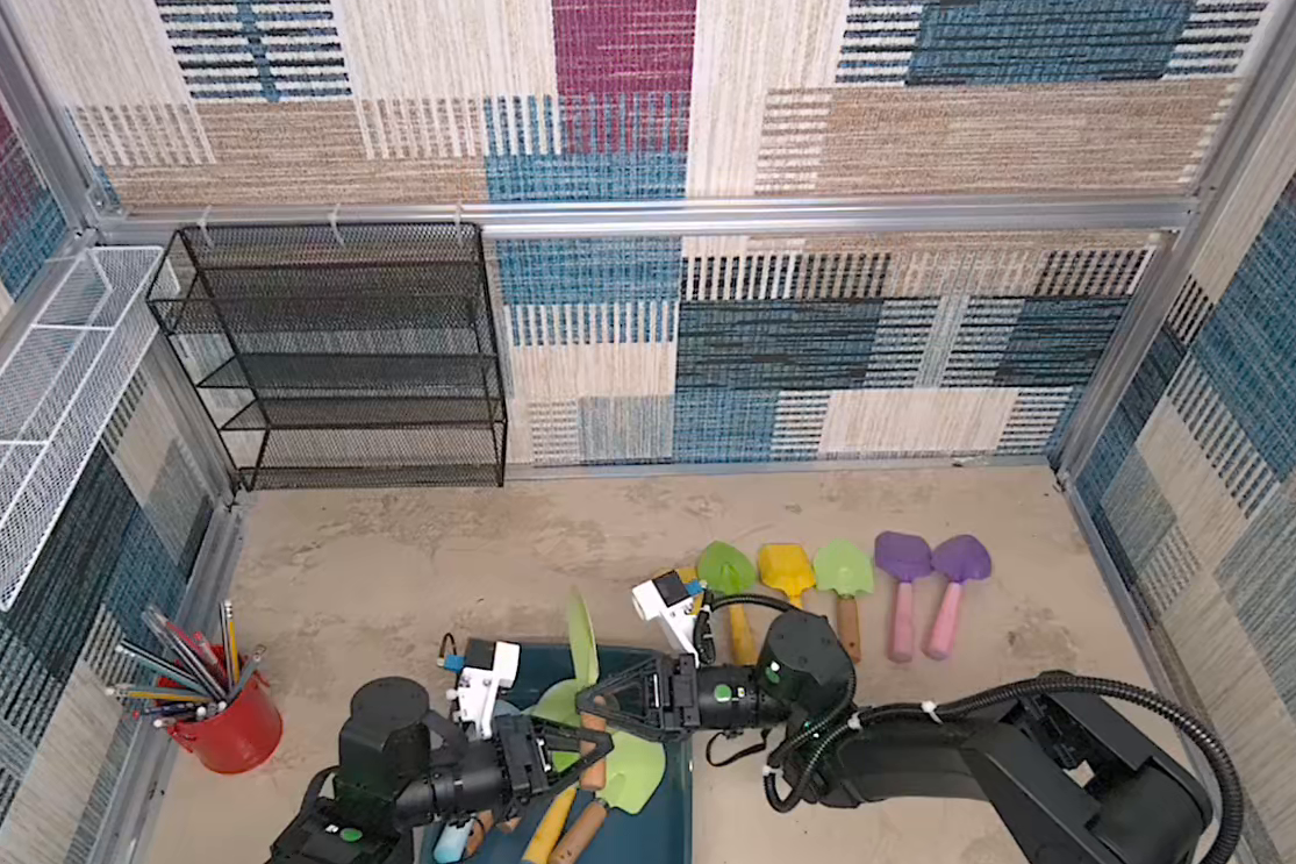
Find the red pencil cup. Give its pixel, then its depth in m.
(255, 715), 0.981 m
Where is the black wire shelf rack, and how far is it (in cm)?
(314, 352), 111.0 cm
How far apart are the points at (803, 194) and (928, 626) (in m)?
0.514
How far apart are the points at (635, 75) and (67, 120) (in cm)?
56.6
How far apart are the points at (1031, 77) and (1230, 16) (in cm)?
17.6
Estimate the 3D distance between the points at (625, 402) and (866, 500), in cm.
35.4
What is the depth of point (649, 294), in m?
1.067
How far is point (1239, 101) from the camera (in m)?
0.878
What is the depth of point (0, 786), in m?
0.814
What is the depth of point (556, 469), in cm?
125.9
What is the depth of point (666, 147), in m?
0.916
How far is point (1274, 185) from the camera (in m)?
0.876
